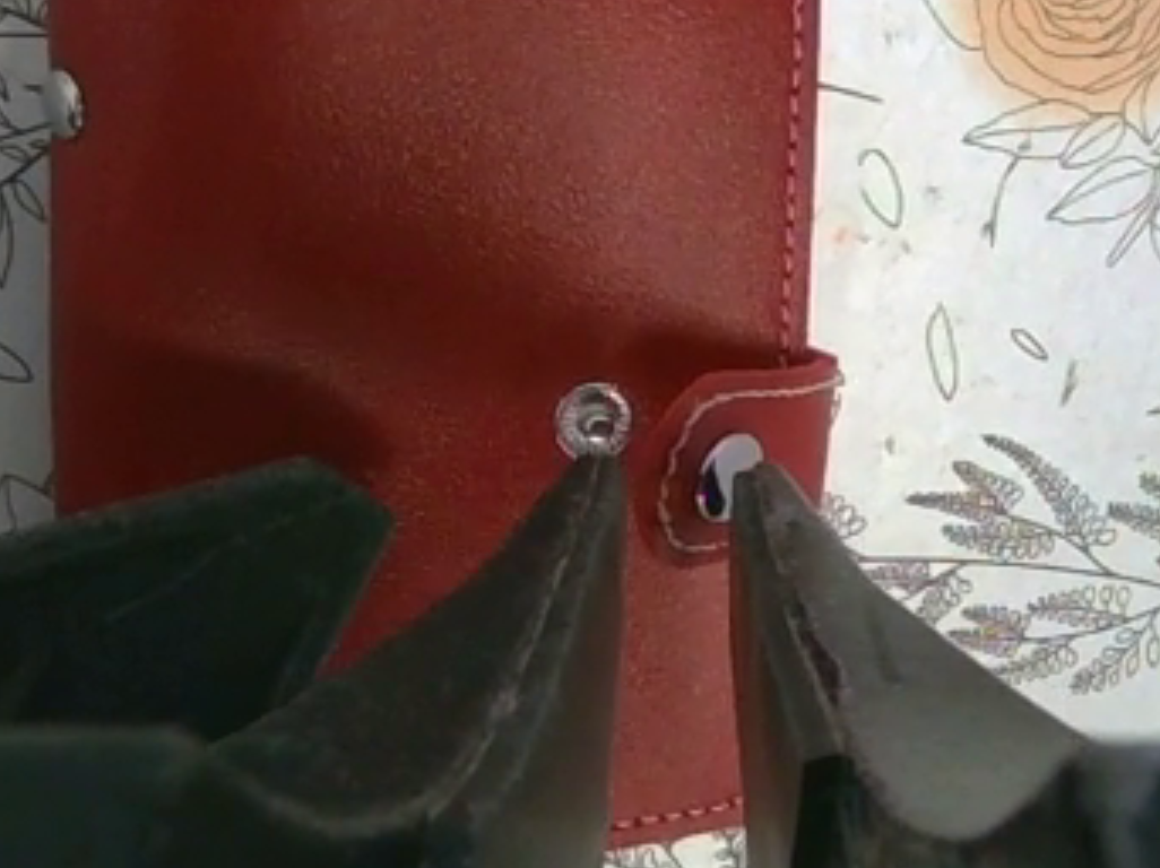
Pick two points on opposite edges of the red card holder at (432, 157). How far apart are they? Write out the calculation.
Actual span ~ 8.3 cm
Edge pixels: (57, 387), (830, 397)
Span in the image = sqrt((830 - 57)**2 + (397 - 387)**2) = 773 px
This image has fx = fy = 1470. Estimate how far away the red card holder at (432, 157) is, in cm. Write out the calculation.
Distance = focal length * actual span / span in the image = 1470 * 8.3 / 773 = 15.8 cm
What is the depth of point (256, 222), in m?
0.148
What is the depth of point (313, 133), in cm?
14.7
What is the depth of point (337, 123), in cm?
14.8
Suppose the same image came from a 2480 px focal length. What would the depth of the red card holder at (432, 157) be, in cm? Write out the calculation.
Distance = focal length * actual span / span in the image = 2480 * 8.3 / 773 = 26.6 cm
